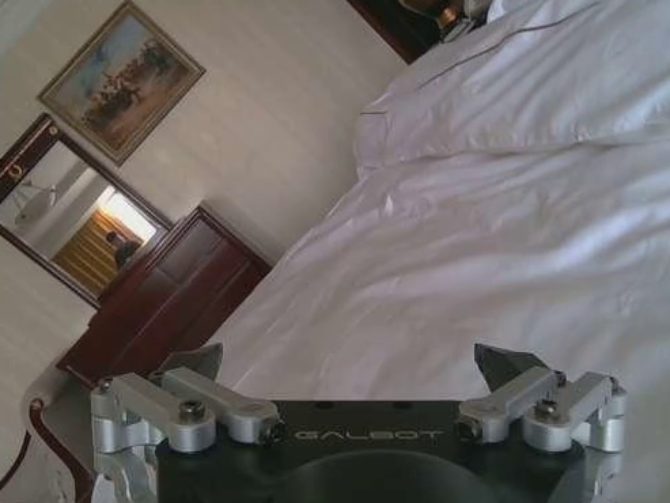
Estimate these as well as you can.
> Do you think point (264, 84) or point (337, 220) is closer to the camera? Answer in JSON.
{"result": "point (337, 220)"}
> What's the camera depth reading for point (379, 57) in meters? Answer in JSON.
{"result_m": 3.39}
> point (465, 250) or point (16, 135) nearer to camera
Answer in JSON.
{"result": "point (465, 250)"}
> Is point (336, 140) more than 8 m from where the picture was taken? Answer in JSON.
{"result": false}
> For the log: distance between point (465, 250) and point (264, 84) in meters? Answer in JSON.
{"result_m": 2.87}
